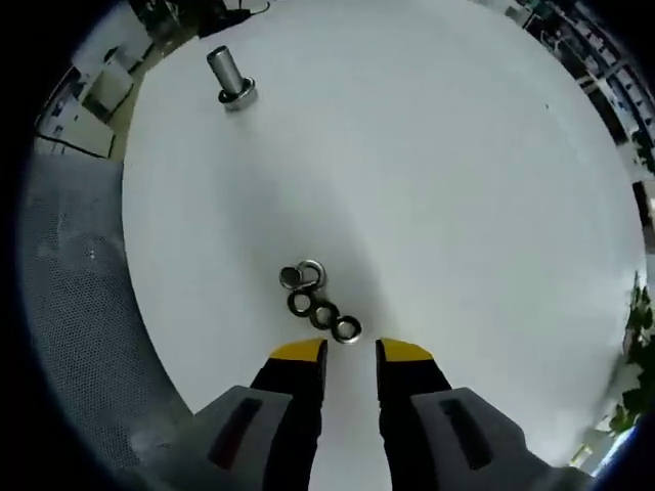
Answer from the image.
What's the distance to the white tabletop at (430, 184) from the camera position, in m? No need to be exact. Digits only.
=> 0.14
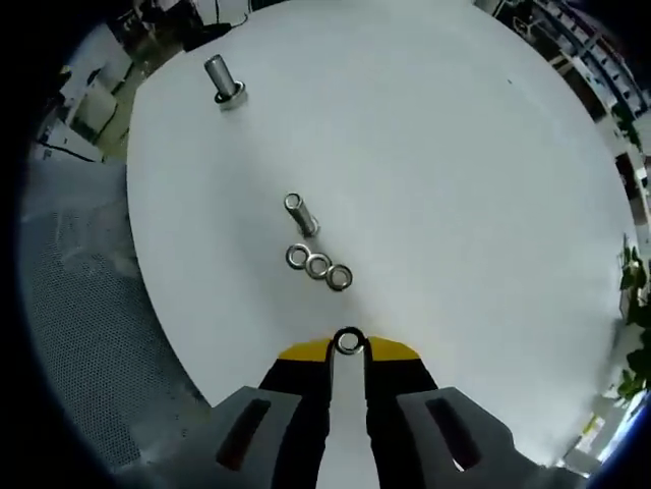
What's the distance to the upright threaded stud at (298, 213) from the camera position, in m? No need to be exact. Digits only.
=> 0.11
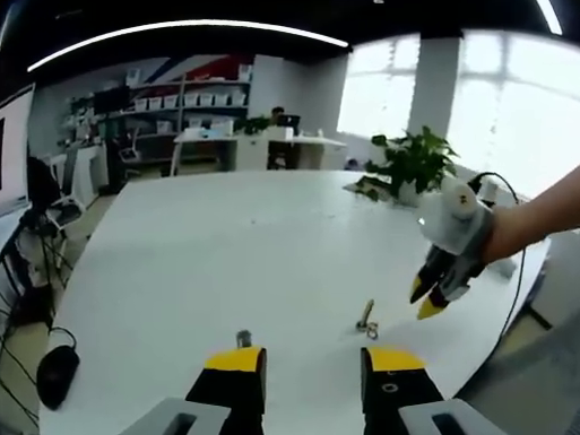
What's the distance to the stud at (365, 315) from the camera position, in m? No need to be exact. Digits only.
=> 0.32
